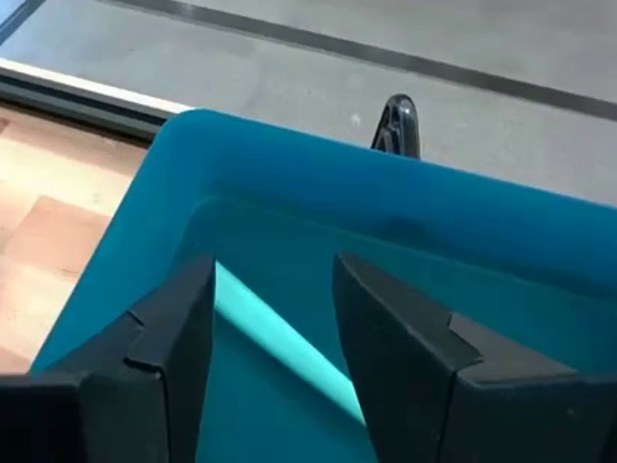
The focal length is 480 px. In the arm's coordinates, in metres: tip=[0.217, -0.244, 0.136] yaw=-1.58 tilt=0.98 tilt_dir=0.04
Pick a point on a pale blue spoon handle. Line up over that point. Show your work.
Pale blue spoon handle: pixel (244, 309)
Spot straight below the gripper: (288, 408)
Offset right in the image ≈ -0.019 m
Offset up in the image ≈ 0.045 m
Image right, in the arm's axes = (cos(yaw), sin(yaw)) = (cos(-1.58), sin(-1.58)) = (-0.009, -1.000)
Image up, in the arm's axes = (-sin(yaw), cos(yaw)) = (1.000, -0.009)
Move = offset right × image right + offset up × image up = -0.019 × (-0.009, -1.000) + 0.045 × (1.000, -0.009) = (0.045, 0.019) m
Target = tip + move = (0.217, -0.244) + (0.045, 0.019) = (0.262, -0.225) m
Length of the move = √(0.045² + 0.019²) = 0.049 m
Lined up to begin with (within 0.02 m)? 0.049 ≥ 0.02, so no
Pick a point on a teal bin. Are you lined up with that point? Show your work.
Teal bin: pixel (581, 274)
Spot straight below the gripper: (288, 408)
Offset right in the image ≈ 0.146 m
Offset up in the image ≈ 0.055 m
Image right, in the arm's axes = (cos(yaw), sin(yaw)) = (cos(-1.58), sin(-1.58)) = (-0.009, -1.000)
Image up, in the arm's axes = (-sin(yaw), cos(yaw)) = (1.000, -0.009)
Move = offset right × image right + offset up × image up = 0.146 × (-0.009, -1.000) + 0.055 × (1.000, -0.009) = (0.054, -0.146) m
Target = tip + move = (0.217, -0.244) + (0.054, -0.146) = (0.271, -0.390) m
Length of the move = √(0.054² + (-0.146)²) = 0.156 m
Lined up (within 0.02 m)? 0.156 ≥ 0.02, so no
